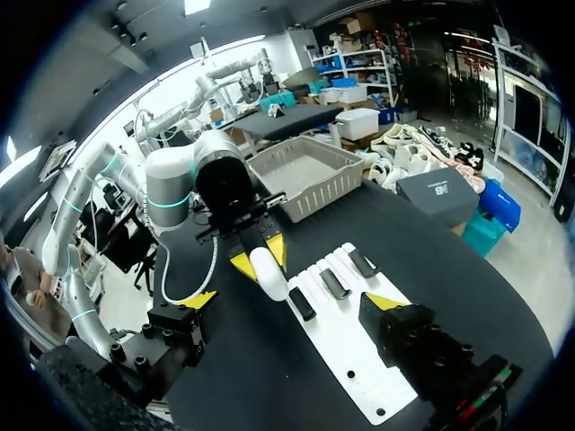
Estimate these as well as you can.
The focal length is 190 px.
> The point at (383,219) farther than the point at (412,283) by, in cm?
12 centimeters.
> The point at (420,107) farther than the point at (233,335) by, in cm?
239 centimeters.
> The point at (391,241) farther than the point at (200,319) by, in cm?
27 centimeters.
